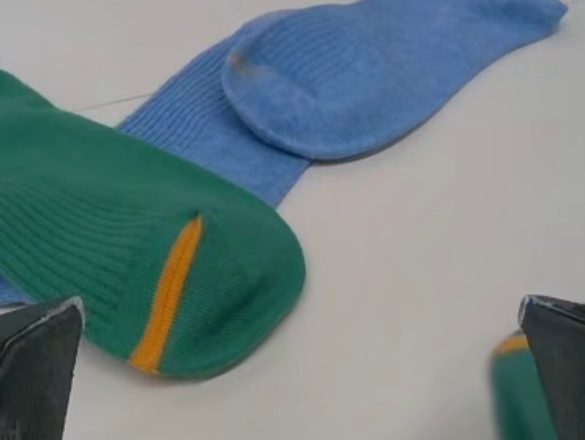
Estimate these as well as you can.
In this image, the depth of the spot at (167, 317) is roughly 163 mm.
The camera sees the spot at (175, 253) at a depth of 170 mm.
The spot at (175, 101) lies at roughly 247 mm from the camera.
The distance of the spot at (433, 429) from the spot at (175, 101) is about 155 mm.
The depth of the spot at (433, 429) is 156 mm.
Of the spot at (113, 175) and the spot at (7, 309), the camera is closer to the spot at (7, 309).
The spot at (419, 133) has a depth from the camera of 257 mm.
